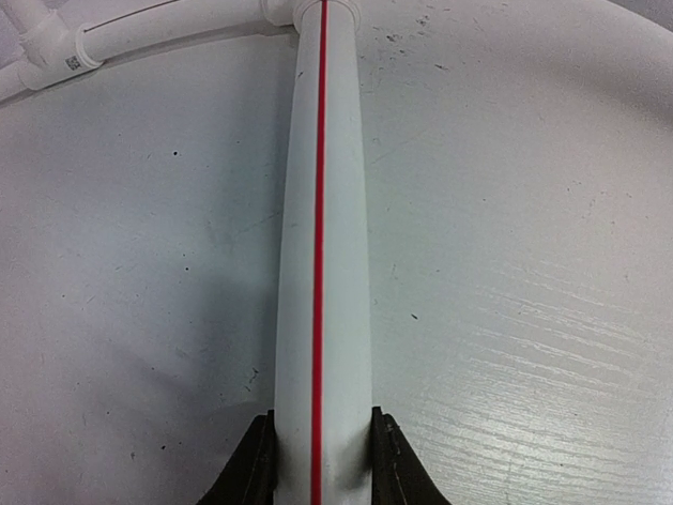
[request] Camera distance of the surface at x=617, y=273?
A. 5.5 centimetres B. 10.9 centimetres
[reply] B
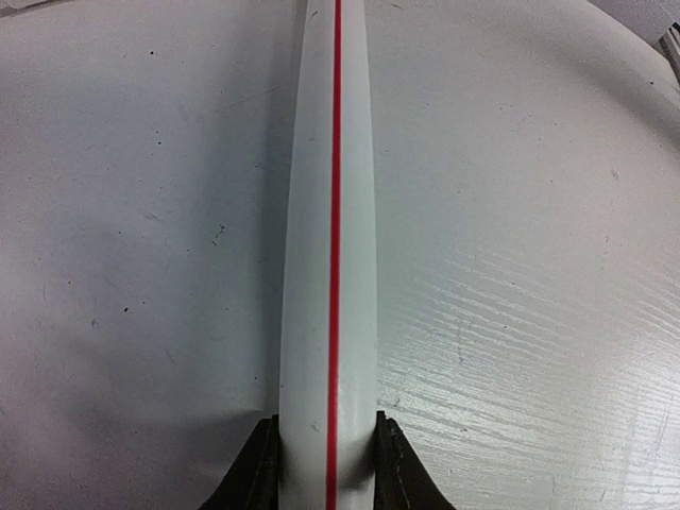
[request] Camera distance of the surface at x=352, y=333?
A. 84.1 centimetres B. 40.1 centimetres C. 19.1 centimetres D. 9.1 centimetres
[reply] D
